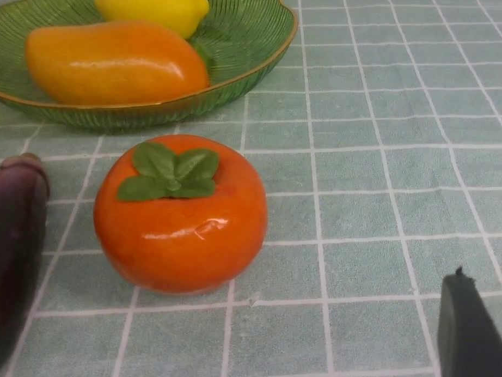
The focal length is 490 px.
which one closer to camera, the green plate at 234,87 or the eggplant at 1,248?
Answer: eggplant
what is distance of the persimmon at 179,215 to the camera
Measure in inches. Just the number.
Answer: 8.6
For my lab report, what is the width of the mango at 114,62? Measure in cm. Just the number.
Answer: 5.8
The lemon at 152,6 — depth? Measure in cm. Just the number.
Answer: 40.8
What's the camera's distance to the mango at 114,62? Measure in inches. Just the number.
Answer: 12.8
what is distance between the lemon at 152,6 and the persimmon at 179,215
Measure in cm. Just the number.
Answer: 26.1
